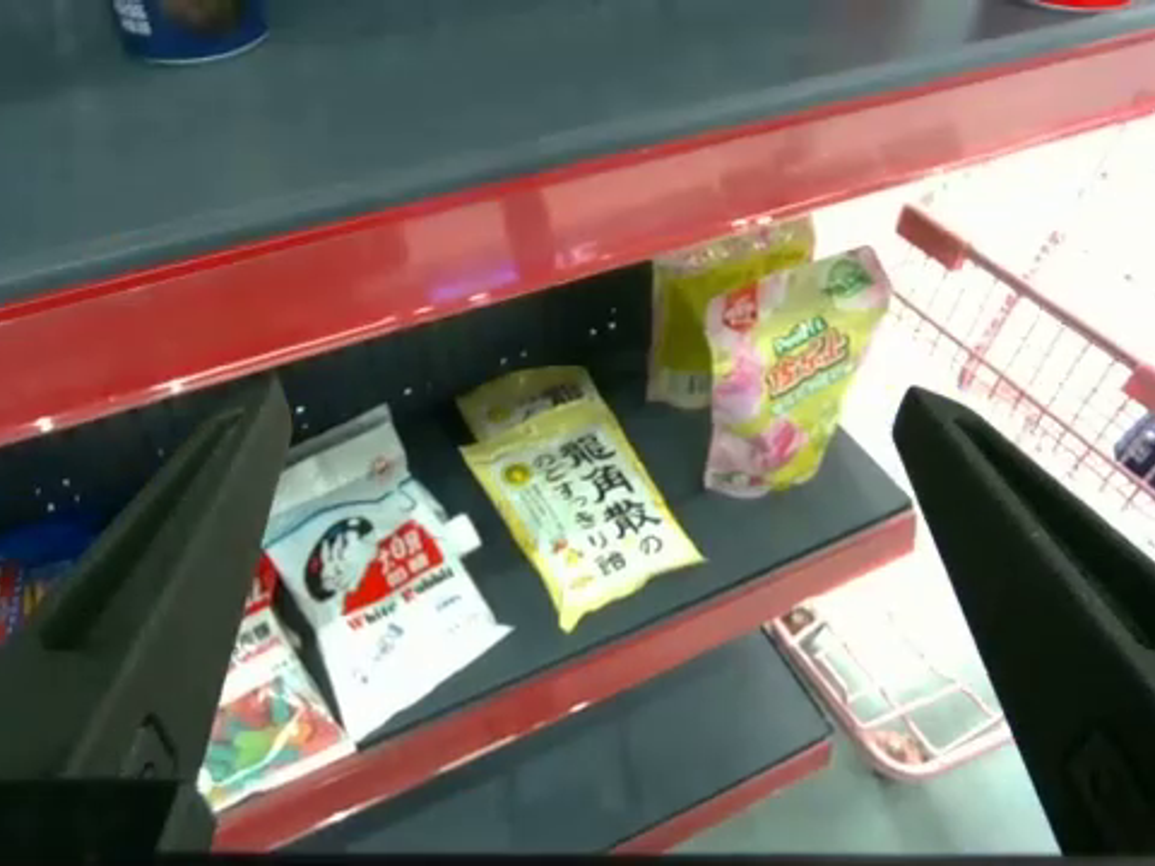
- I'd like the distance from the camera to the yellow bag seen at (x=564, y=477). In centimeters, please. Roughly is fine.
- 67 cm
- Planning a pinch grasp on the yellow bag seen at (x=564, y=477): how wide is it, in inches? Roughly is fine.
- 5 in
